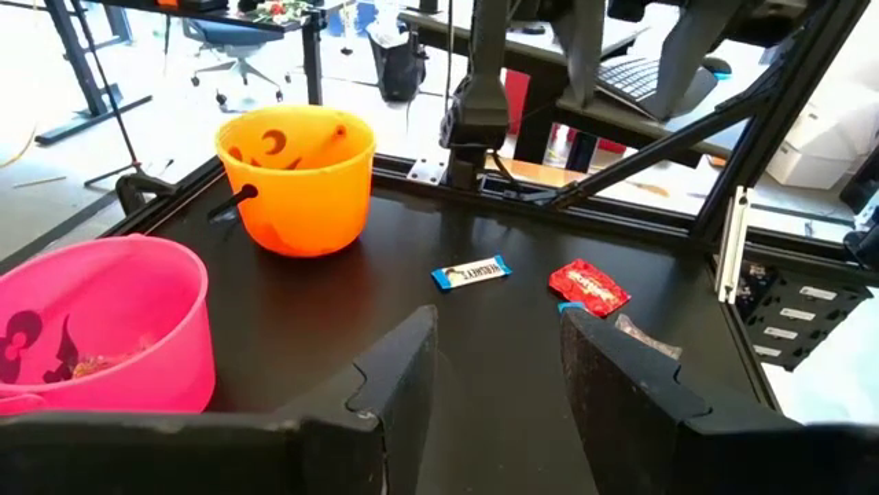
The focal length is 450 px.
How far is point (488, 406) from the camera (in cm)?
40.8
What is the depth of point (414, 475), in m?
0.081
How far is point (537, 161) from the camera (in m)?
1.018
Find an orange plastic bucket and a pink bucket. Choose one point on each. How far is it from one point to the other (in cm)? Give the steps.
Orange plastic bucket: pixel (294, 150), depth ≈ 58.3 cm
Pink bucket: pixel (102, 301), depth ≈ 37.5 cm
Gap across the image ≈ 19.9 cm
Depth gap = 58.3 - 37.5 = 20.8 cm
Straight-line distance = √(gap across the image² + depth gap²) = √(19.9² + 20.8²) = 28.8 cm
